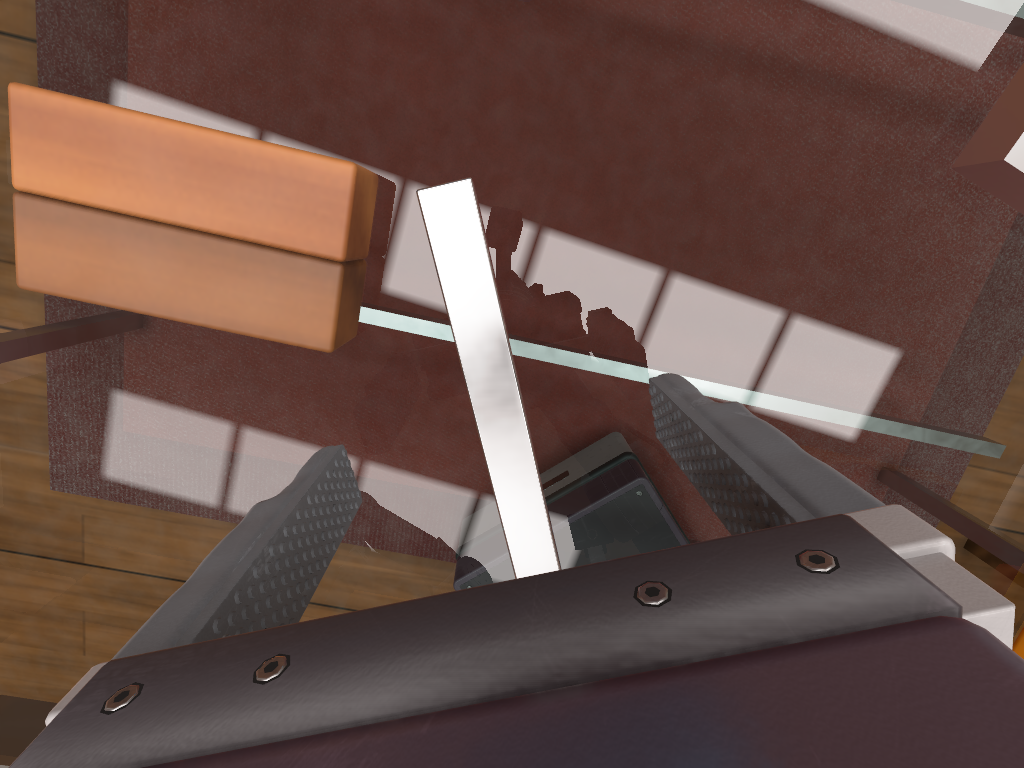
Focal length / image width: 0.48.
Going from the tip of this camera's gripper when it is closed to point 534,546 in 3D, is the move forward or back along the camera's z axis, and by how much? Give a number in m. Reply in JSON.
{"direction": "forward", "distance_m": 0.030}

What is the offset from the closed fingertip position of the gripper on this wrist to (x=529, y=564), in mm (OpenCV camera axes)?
(11, 56, 32)

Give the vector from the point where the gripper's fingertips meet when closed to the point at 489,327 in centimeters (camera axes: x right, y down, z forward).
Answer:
(-0.4, -4.2, 0.4)

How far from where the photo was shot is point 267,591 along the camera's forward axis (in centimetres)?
12.0

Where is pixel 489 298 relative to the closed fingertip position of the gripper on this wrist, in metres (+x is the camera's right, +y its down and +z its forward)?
(-0.004, -0.052, 0.001)

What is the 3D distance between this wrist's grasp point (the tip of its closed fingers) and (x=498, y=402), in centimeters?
1.8

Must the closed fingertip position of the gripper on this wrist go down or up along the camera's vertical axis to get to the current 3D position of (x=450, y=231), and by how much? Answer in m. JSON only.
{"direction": "up", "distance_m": 0.074}

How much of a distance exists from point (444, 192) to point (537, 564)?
0.502 ft

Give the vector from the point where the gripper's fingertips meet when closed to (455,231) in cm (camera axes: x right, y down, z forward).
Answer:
(-1.6, -7.4, -0.6)

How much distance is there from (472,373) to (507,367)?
1.4cm

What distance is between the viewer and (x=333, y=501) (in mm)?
165

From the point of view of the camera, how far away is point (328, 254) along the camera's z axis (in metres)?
0.158

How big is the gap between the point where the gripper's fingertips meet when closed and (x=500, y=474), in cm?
2.6

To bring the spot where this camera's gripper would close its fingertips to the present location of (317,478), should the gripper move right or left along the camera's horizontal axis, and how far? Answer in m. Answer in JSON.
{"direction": "left", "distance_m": 0.056}

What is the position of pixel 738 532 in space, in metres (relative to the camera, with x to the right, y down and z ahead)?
(0.053, 0.035, 0.120)

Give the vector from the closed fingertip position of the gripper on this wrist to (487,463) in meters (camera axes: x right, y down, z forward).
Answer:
(-0.006, 0.011, 0.019)

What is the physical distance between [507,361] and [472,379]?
0.015m

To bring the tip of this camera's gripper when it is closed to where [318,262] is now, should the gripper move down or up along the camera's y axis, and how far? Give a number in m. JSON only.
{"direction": "up", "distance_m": 0.059}

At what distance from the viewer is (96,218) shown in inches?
6.06

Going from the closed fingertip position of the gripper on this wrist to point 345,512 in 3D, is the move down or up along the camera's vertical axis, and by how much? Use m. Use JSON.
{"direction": "down", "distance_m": 0.023}
